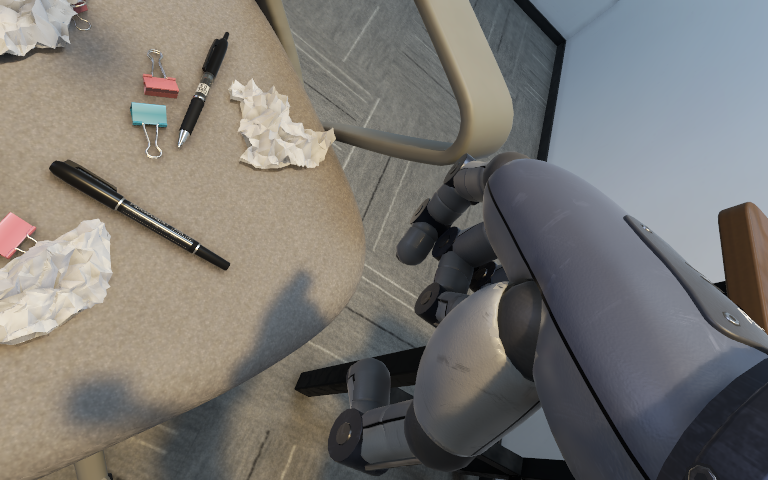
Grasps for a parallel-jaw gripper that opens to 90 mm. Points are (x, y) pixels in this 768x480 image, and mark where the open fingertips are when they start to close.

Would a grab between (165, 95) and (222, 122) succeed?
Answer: No

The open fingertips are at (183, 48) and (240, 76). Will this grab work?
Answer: Yes

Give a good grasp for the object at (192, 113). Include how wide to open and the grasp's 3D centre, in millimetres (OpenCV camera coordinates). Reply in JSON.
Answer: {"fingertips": [[186, 78], [220, 96]], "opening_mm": 31, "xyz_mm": [-163, -138, 406]}

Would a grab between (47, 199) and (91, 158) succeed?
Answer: No

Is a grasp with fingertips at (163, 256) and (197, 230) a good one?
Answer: Yes

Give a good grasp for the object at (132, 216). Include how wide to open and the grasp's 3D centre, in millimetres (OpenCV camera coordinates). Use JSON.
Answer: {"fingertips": [[132, 238], [157, 206]], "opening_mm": 32, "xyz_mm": [-181, -14, 342]}

